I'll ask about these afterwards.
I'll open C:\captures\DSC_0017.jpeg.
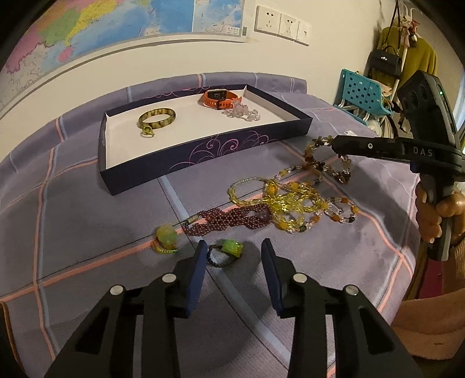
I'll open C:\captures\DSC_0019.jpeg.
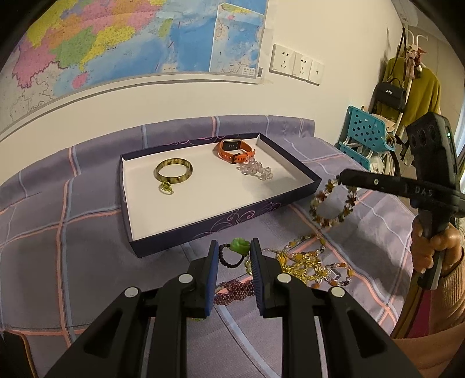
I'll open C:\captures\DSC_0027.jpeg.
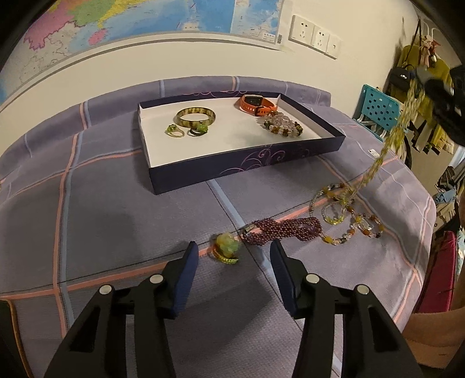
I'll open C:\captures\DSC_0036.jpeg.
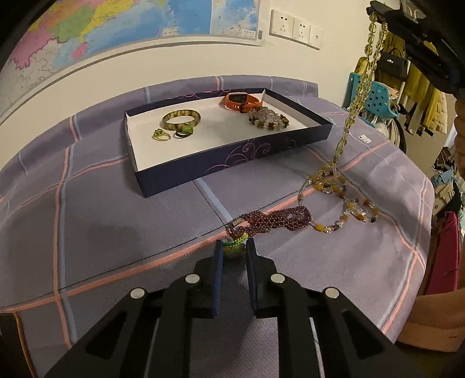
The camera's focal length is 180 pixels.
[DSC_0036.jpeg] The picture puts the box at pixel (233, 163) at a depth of 0.191 meters.
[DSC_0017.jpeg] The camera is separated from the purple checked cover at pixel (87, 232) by 0.120 meters.
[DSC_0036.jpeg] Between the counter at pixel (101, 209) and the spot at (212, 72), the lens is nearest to the counter at pixel (101, 209).
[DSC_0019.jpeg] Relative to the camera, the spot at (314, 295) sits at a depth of 0.069 meters.
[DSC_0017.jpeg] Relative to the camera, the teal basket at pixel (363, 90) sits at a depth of 0.552 meters.
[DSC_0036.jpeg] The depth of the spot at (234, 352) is 0.082 meters.
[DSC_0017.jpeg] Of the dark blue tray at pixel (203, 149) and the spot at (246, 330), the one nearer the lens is the spot at (246, 330).
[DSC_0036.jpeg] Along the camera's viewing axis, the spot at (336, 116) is 0.362 meters out.
